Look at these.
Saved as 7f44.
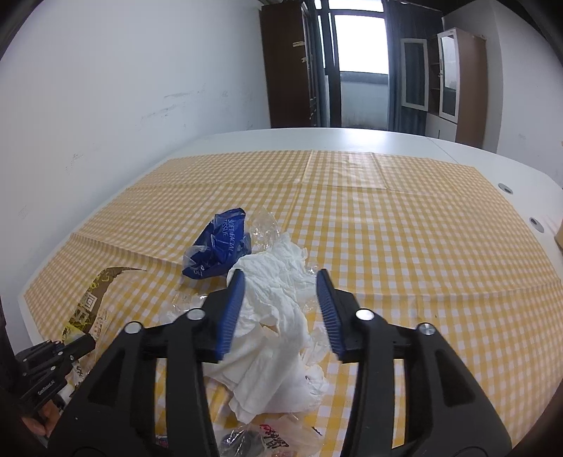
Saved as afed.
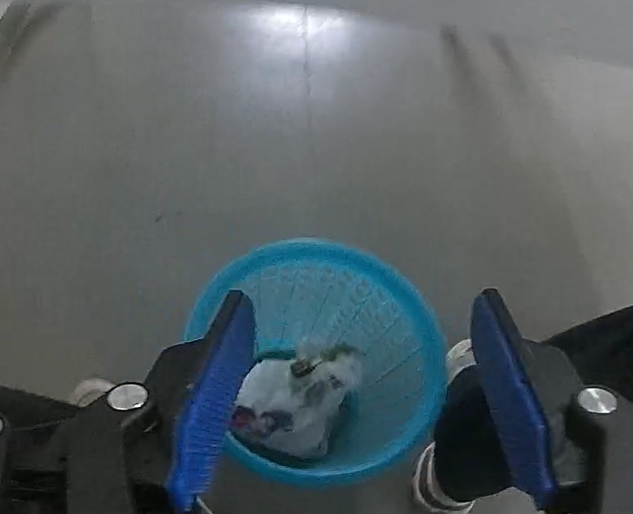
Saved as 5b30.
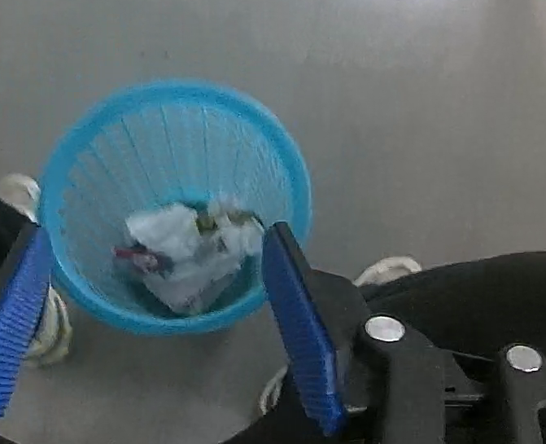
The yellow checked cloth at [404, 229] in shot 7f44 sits 31.5cm from the camera.
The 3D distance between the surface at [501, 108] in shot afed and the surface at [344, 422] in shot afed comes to 83.5cm.
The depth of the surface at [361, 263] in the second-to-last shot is 56.3cm.
